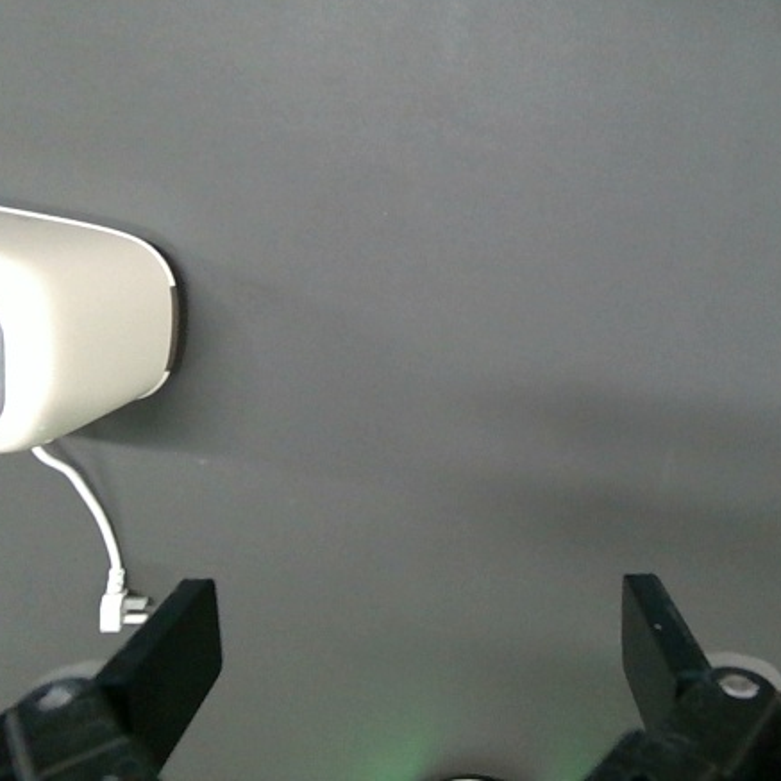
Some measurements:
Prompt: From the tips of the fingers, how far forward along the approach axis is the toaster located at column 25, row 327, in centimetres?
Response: 24.3 cm.

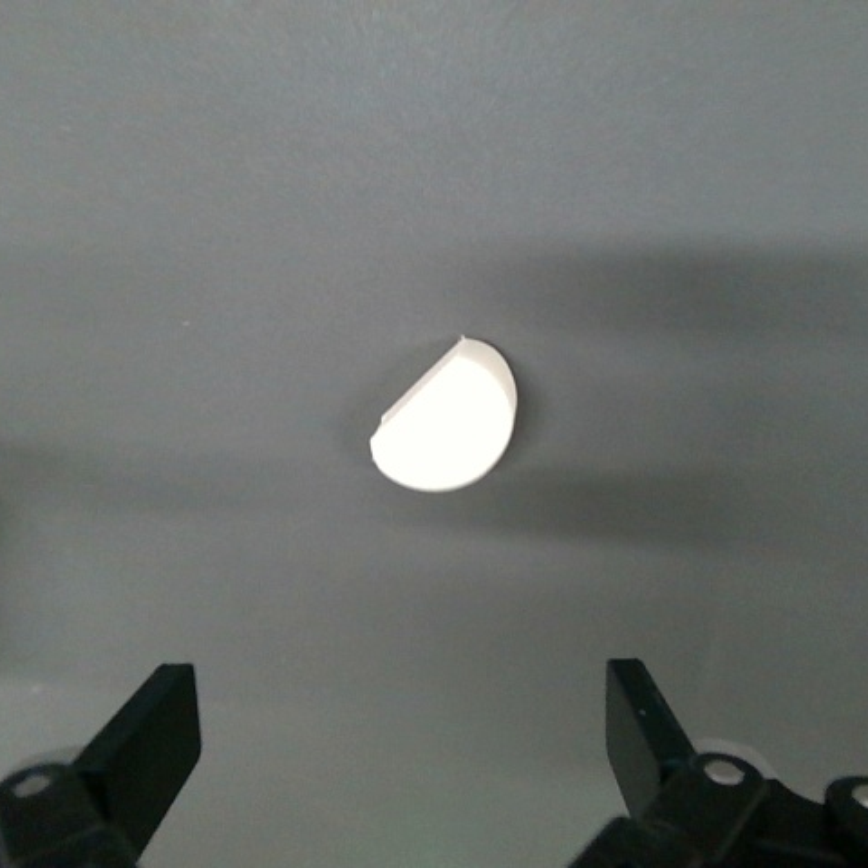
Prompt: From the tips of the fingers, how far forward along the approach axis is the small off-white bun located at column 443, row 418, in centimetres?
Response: 11.0 cm.

